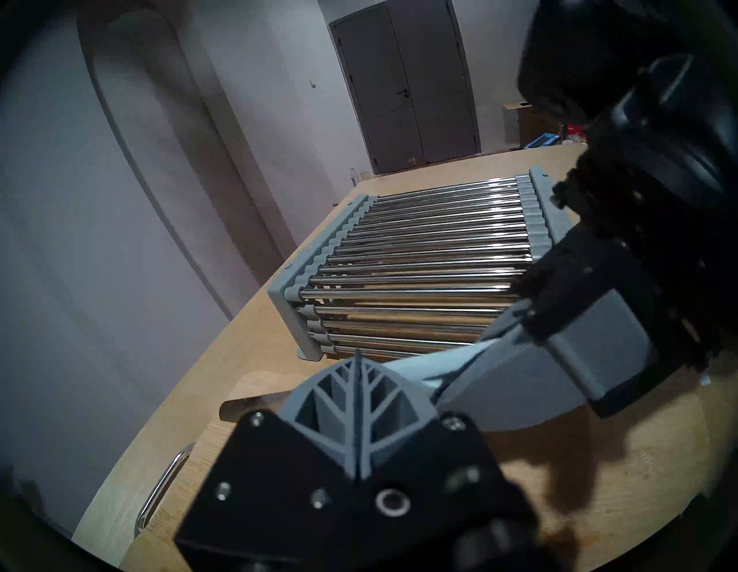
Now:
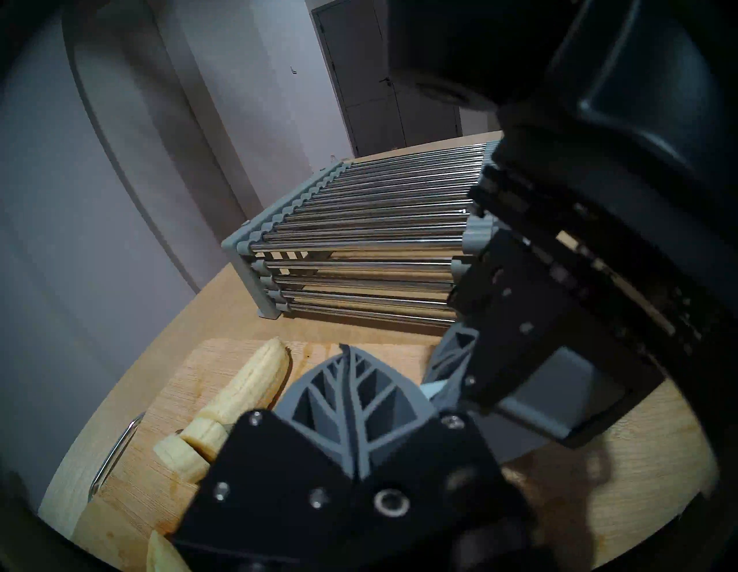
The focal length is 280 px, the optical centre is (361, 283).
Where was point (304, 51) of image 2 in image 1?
[323, 64]
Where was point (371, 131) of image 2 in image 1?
[386, 140]
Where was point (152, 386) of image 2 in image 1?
[194, 416]
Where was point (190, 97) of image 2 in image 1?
[212, 111]
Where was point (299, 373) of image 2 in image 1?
hidden
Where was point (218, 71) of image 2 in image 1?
[239, 85]
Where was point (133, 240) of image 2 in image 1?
[158, 253]
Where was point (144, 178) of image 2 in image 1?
[168, 191]
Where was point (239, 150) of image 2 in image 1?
[260, 164]
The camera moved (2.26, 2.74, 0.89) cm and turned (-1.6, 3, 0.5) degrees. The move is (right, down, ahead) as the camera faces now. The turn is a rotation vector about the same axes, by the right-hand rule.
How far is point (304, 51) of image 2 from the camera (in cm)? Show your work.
In image 1: (323, 64)
Lens distortion: too large to triangulate
Estimated depth ≈ 299.5 cm
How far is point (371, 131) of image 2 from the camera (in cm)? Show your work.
In image 1: (386, 140)
Lens distortion: small
Without the rotation = (386, 140) rotated by (1.6, -3, -0.5) degrees = (370, 130)
Shift in x = 370 - 371 = -1 px, too small to triangulate
Estimated depth ≈ 387.7 cm
